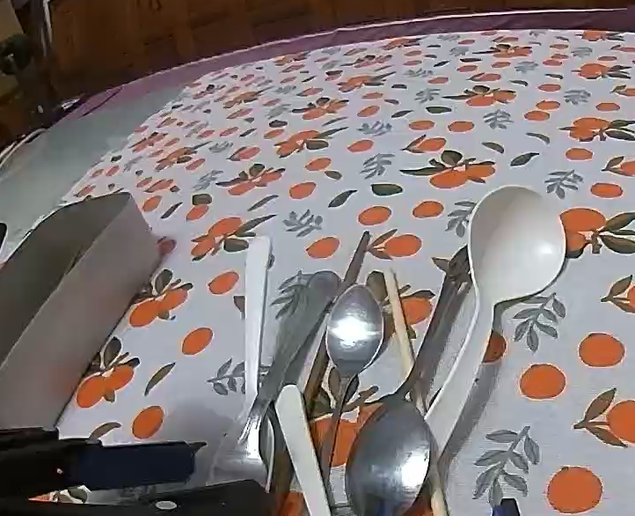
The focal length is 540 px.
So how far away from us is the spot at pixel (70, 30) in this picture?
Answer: About 1.833 metres.
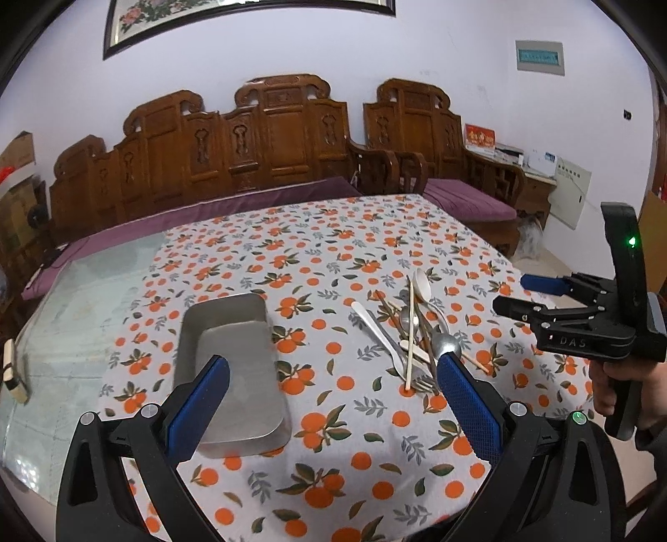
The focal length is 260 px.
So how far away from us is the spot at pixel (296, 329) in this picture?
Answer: About 0.369 metres.
